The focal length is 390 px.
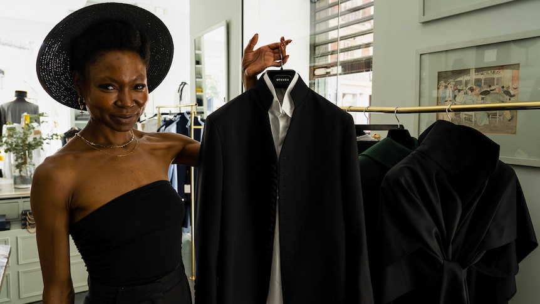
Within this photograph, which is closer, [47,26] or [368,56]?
[368,56]

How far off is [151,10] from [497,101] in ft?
17.8

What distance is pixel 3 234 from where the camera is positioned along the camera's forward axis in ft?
9.41

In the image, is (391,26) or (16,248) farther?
(16,248)

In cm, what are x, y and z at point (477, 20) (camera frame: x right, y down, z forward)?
(79, -50, 148)

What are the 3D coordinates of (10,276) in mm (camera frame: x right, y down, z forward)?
(-1922, 925, 2895)

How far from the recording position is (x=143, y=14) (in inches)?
44.5

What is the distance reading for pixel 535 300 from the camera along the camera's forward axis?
1.31 m

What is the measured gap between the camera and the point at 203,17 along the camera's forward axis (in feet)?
13.2

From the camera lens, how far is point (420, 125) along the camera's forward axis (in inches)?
66.9

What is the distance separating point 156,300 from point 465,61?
1.39 metres

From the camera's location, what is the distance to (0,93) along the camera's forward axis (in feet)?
18.7

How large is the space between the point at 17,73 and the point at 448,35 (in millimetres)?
6181

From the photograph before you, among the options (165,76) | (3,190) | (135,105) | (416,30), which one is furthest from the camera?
(3,190)

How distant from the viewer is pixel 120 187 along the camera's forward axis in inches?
40.5

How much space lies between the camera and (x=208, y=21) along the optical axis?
391cm

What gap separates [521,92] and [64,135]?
3939 millimetres

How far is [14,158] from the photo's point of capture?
128 inches

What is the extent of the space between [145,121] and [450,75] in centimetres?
332

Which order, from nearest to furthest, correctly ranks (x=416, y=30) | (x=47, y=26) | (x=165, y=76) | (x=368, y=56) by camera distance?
1. (x=165, y=76)
2. (x=416, y=30)
3. (x=368, y=56)
4. (x=47, y=26)

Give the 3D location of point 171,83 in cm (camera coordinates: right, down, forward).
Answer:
(-163, -113, 645)

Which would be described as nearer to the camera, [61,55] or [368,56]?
[61,55]

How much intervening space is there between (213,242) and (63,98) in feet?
2.02
